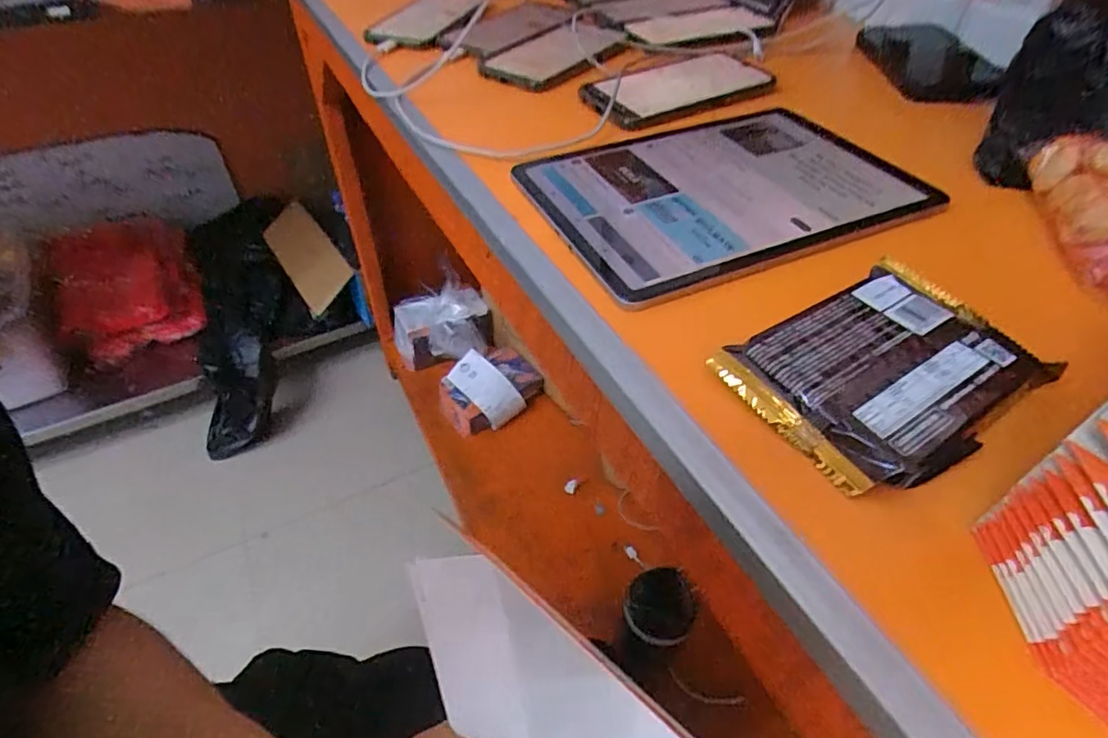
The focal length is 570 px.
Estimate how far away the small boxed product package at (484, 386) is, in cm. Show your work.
Opposite edges: (449, 421), (524, 357)
Actual span ≈ 20.1 cm
Span in pixels = √((524 − 449)² + (421 − 357)²) = 99 px
Depth = focal length × actual span ÷ span in pixels = 570 × 20.1 ÷ 99 = 115.7 cm
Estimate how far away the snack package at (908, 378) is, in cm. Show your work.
Opposite edges: (709, 360), (1065, 367)
Actual span ≈ 16.3 cm
Span in pixels = √((1065 − 709)² + (367 − 360)²) = 356 px
Depth = focal length × actual span ÷ span in pixels = 570 × 16.3 ÷ 356 = 26.1 cm
